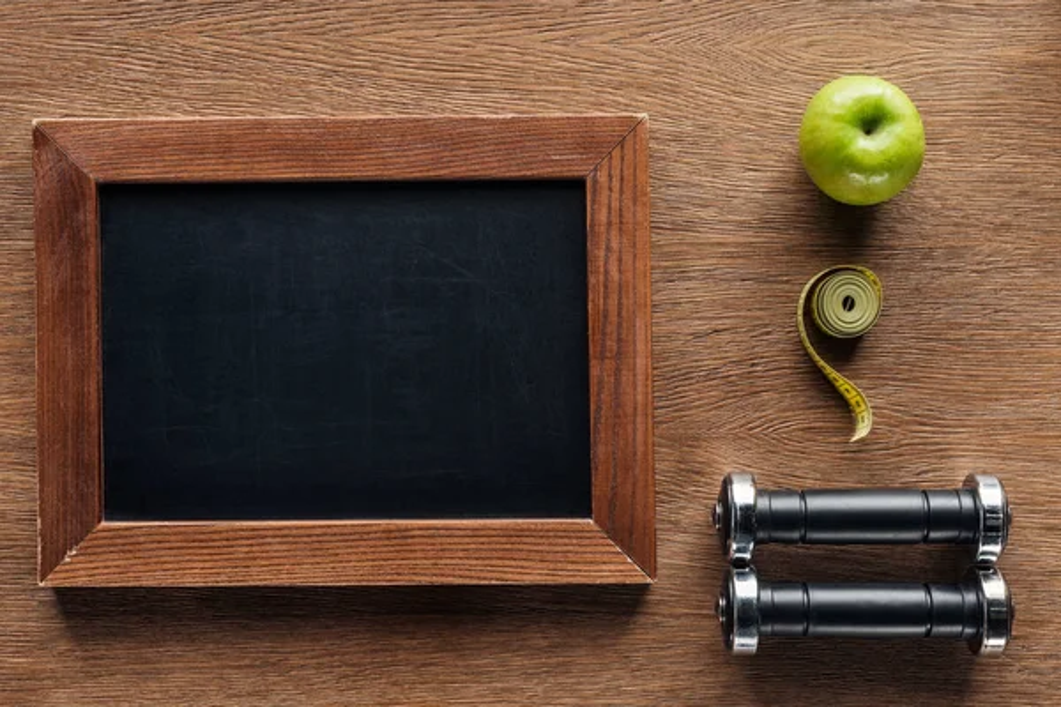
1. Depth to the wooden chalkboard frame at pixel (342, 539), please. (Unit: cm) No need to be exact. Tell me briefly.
Close to 95 centimetres.
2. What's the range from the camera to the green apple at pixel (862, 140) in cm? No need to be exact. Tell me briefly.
About 91 centimetres.
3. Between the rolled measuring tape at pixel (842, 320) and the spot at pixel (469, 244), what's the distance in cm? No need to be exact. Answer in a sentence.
The distance is about 23 centimetres.
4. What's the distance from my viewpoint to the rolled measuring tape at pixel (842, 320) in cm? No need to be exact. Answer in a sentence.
The depth is 95 centimetres.
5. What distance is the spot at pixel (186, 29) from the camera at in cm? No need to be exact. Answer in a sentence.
Its depth is about 97 centimetres.
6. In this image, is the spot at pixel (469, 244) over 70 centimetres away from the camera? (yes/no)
yes
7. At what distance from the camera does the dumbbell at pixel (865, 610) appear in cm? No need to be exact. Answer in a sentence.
It's 92 centimetres away.
